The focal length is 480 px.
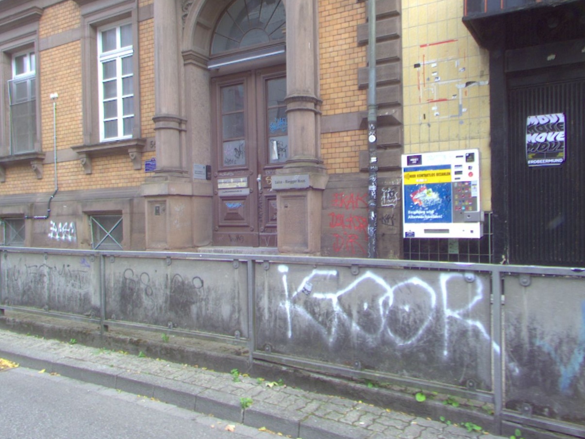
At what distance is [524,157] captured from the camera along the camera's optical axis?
5.97 metres

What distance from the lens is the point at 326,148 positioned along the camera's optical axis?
7043 mm

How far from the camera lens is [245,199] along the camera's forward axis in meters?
8.43

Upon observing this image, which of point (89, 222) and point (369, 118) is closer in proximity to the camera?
point (369, 118)

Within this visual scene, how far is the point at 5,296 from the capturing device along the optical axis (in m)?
6.30

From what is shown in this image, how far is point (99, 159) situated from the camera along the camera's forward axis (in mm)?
9536

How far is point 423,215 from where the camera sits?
5.91 m

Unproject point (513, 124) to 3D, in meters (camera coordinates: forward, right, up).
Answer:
(6.02, 2.80, 1.16)

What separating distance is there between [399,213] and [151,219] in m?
4.24

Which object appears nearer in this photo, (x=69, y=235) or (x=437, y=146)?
(x=437, y=146)

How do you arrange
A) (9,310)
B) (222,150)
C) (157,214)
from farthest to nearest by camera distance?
1. (222,150)
2. (157,214)
3. (9,310)

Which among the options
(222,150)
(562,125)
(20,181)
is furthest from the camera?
(20,181)

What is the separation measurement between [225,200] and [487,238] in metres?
4.62

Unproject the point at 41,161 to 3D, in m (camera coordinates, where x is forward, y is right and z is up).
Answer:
(10.37, -5.43, 1.21)

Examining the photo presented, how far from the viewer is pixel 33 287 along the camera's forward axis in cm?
596

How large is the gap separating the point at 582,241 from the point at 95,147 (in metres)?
8.29

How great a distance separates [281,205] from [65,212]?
5.34 metres

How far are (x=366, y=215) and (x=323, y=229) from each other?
0.70m

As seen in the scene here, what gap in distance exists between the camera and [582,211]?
5.66 m

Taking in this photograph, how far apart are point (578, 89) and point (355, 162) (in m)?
2.86

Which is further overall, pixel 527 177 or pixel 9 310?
pixel 9 310

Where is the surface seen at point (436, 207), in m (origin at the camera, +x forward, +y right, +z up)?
(5.81, 1.76, 0.14)

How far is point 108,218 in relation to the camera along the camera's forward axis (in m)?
9.30
